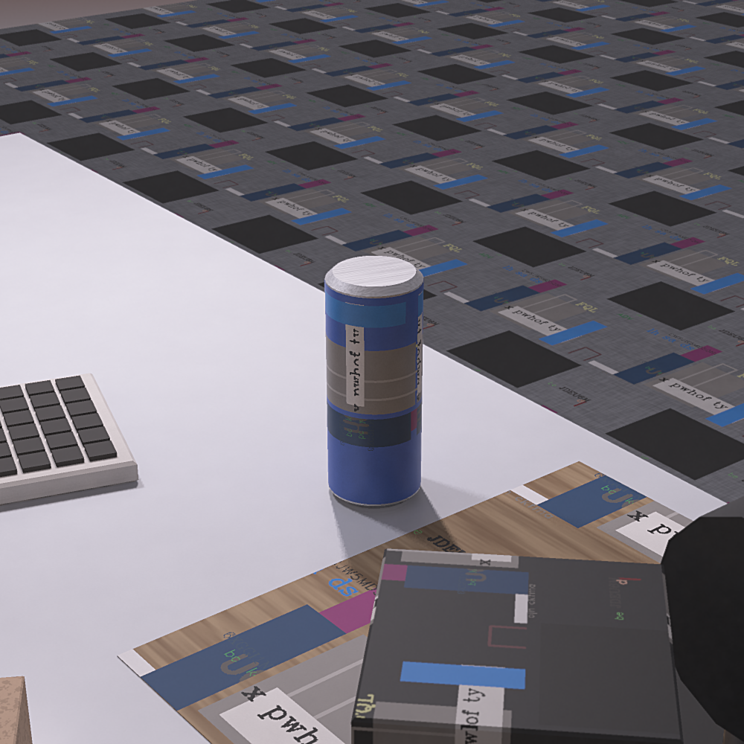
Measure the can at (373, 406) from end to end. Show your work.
Physical size ≈ 14.0 cm
Edge pixels: (373, 256), (373, 508)
Size in the image = 508 − 256 = 252 px
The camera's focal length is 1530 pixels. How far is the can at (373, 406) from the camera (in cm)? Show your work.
Depth = focal length × physical size / size in the image = 1530 × 14.0 / 252 = 85.0 cm
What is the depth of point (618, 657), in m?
0.372
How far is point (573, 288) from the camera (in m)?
2.971
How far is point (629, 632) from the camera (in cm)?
38.2
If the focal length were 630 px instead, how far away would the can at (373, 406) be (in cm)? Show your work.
Depth = focal length × physical size / size in the image = 630 × 14.0 / 252 = 35.0 cm
